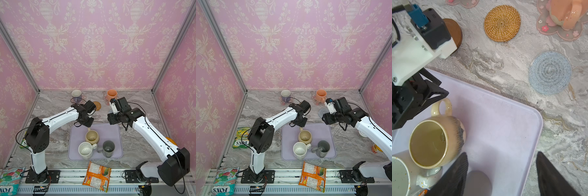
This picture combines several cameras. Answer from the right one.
- horizontal and vertical gripper correction for the rattan disc seen at (502,23): Right by 0.2 cm, up by 12.1 cm.
- forward gap from the jaw tips along the tool axis to the rattan disc seen at (502,23): 31.2 cm.
